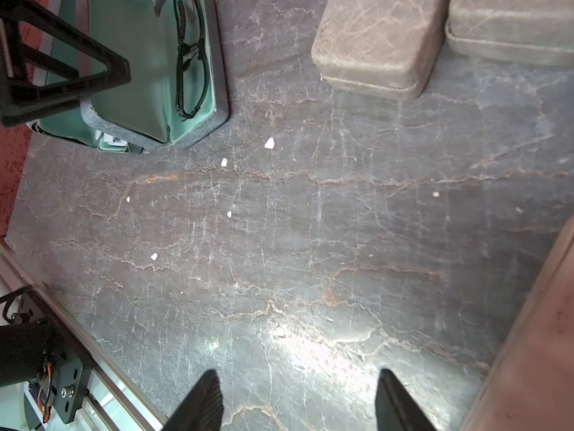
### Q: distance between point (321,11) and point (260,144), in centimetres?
10.2

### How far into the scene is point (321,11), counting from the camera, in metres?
0.223

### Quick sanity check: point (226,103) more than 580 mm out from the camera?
No

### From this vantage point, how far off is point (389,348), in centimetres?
16.5

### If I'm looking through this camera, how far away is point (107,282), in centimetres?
33.0

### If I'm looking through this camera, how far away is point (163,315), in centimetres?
27.3

